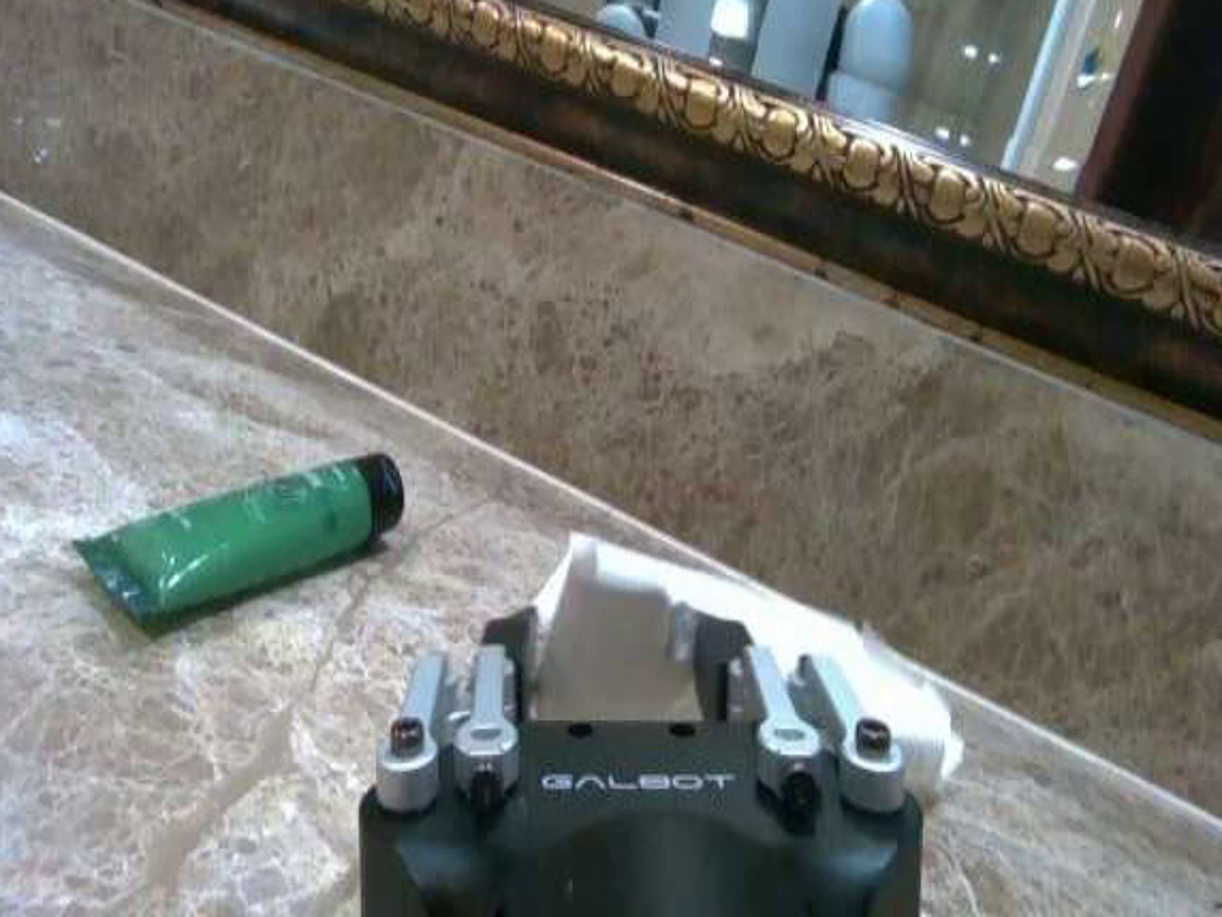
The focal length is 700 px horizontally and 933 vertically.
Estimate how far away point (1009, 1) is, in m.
1.573
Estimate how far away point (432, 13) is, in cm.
36.7
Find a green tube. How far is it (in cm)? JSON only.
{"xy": [233, 535], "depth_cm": 22.3}
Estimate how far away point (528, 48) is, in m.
0.354
